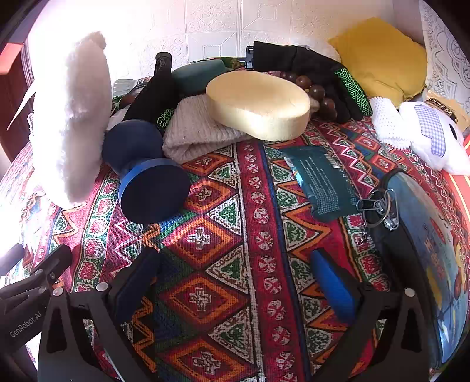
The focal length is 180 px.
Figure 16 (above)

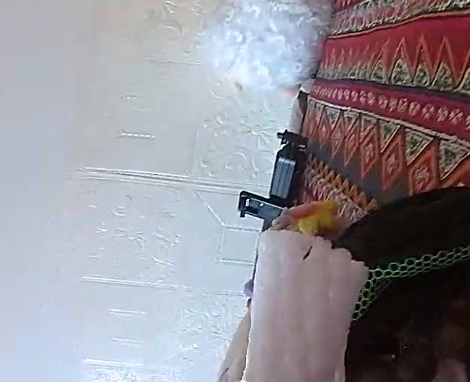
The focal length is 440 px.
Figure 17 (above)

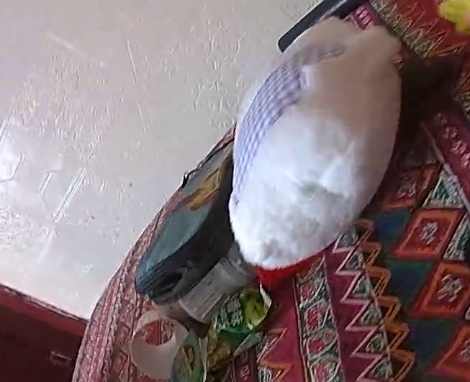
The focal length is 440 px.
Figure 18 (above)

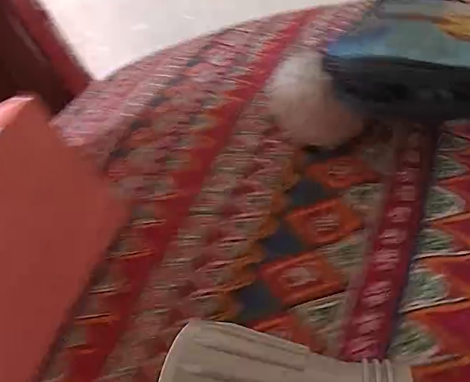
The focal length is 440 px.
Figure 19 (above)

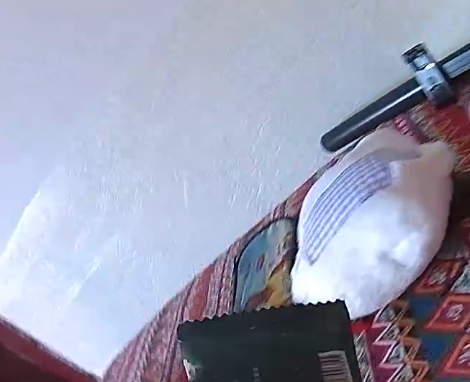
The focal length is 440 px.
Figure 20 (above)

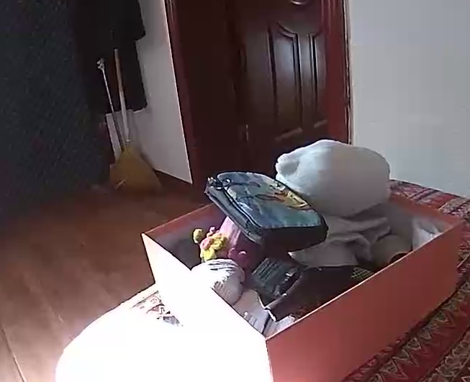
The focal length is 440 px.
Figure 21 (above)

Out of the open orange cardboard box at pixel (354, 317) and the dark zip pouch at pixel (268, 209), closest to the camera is the open orange cardboard box.
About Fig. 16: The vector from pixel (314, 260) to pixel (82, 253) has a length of 12.5cm.
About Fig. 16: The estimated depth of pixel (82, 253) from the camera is 7.2cm.
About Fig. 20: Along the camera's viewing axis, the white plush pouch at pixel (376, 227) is 25.8cm out.
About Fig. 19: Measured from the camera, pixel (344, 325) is 17.5cm away.
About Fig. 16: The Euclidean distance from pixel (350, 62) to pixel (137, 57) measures 71.4cm.
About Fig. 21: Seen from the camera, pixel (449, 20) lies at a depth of 81.3cm.
